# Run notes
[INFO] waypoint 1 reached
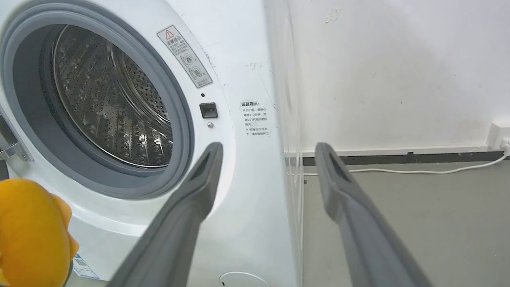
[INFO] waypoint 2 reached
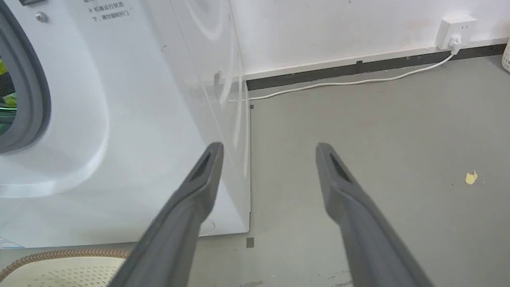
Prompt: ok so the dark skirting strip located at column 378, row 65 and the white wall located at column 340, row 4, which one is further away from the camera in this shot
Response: The dark skirting strip.

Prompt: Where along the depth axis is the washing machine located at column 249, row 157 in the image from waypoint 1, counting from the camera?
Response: Roughly 31.8cm.

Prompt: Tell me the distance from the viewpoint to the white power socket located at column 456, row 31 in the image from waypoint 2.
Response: Roughly 66.7cm.

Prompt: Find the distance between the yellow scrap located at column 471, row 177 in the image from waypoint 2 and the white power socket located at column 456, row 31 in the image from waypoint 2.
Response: Roughly 47.8cm.

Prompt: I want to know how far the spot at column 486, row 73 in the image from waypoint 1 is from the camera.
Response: Roughly 64.6cm.

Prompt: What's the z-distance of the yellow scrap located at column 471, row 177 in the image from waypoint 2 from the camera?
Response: Roughly 49.1cm.

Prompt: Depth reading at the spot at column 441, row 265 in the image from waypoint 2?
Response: Roughly 39.9cm.

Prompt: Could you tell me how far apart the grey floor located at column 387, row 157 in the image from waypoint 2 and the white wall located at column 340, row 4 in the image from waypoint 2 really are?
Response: Roughly 44.3cm.

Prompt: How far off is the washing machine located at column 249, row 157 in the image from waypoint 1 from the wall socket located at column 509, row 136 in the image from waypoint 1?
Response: Roughly 92.4cm.

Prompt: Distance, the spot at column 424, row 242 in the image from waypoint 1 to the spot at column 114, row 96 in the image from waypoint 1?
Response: Roughly 83.2cm.

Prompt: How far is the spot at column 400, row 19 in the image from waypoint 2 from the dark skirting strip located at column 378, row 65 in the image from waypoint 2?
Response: Roughly 14.7cm.

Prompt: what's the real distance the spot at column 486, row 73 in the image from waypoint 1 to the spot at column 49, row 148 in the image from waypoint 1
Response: Roughly 111.8cm.

